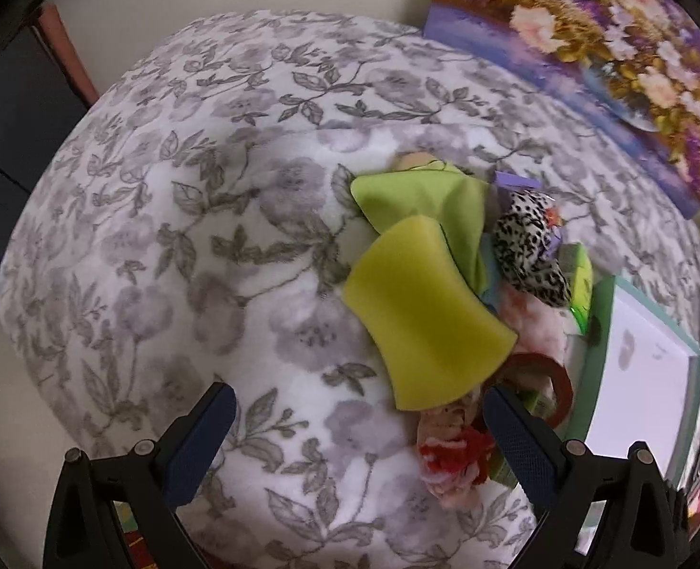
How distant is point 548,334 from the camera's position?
0.550 ft

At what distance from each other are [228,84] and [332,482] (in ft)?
1.398

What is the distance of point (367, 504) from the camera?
0.545 ft

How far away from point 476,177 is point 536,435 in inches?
9.27

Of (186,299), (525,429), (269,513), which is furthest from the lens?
(186,299)

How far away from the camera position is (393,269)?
160mm

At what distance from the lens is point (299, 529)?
0.520 feet

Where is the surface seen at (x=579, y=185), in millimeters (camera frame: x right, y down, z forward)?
(262, -120, 246)

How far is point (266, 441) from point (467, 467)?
5.31 inches

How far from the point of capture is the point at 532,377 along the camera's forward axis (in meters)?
0.153

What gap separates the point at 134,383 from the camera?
0.185m

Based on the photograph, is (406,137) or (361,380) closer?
(361,380)

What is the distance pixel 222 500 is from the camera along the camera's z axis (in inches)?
6.41

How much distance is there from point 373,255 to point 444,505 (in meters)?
0.160

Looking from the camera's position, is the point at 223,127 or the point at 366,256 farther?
the point at 223,127

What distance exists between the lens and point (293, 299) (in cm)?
20.7

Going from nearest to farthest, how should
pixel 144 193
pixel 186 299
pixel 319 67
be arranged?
1. pixel 186 299
2. pixel 144 193
3. pixel 319 67

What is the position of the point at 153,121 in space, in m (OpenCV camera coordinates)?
(-0.248, -0.209, 0.265)

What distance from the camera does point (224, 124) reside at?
25.6 cm

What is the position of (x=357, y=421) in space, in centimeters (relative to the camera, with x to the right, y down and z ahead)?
(0.5, 9.3, 18.4)

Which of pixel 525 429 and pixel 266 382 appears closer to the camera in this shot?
pixel 525 429

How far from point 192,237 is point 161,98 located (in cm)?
25.9

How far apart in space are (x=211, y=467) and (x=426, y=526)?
0.170 m
